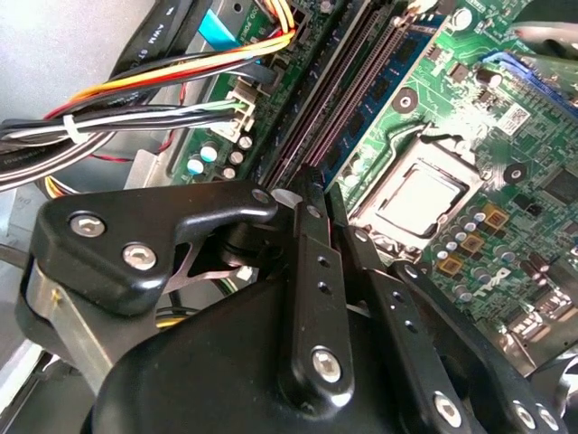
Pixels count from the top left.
Where along the depth axis is the processor socket at [420, 194], counting from the camera? I need it in centimetres.
18.6 cm
Measure the width of the processor socket at [420, 194] from the image. I need it in centimetres.
5.7 cm
